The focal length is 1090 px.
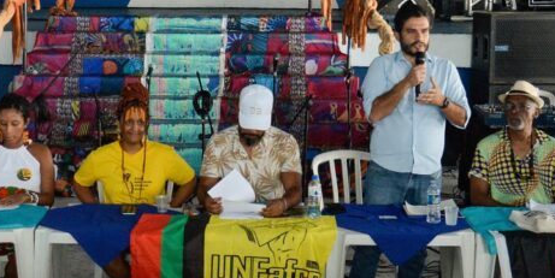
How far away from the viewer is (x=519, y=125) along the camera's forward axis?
194 inches

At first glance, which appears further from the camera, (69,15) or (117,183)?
(69,15)

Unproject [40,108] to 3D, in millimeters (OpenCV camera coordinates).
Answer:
(-1236, -157, 5638)

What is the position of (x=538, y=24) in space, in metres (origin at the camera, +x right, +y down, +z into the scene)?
(1.97, -0.86, 8.37)

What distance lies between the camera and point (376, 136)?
16.7ft

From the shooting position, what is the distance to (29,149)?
5.10 meters

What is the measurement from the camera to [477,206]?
193 inches

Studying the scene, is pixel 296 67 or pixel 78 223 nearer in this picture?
pixel 78 223

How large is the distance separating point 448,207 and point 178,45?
4.90 metres

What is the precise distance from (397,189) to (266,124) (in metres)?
0.70

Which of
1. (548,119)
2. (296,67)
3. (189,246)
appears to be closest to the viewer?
(189,246)

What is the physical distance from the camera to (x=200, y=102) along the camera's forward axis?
716 cm

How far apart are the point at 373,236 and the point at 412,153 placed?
767 millimetres

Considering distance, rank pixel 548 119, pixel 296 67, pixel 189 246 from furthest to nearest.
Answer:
pixel 296 67 > pixel 548 119 > pixel 189 246

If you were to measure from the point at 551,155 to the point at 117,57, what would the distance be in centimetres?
471

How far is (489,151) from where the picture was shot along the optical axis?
4.99 m

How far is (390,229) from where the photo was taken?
4413 mm

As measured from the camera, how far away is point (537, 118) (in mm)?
7339

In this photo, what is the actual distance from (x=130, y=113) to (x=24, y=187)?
2.12 ft

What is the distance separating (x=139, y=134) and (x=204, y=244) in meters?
0.87

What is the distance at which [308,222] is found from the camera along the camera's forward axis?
14.7 feet

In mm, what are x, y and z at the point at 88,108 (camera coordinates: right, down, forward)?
(-1466, -233, 8414)
